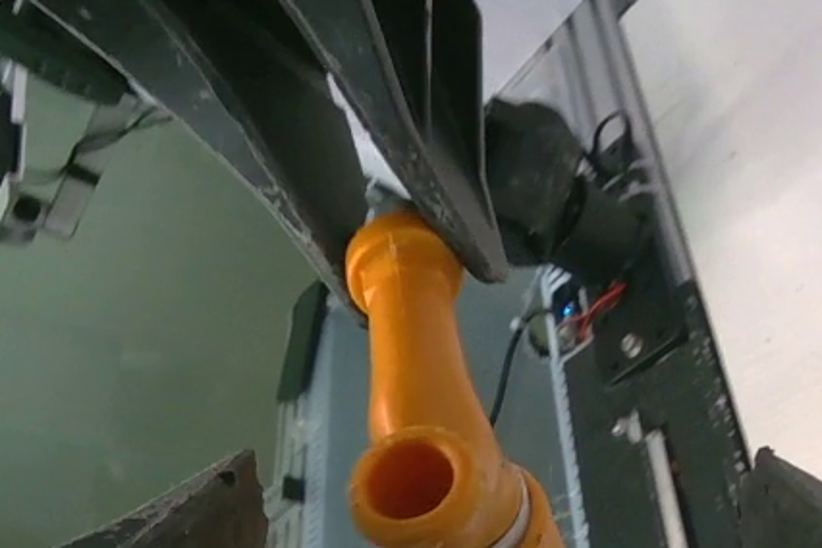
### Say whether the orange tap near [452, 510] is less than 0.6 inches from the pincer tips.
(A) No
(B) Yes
(A) No

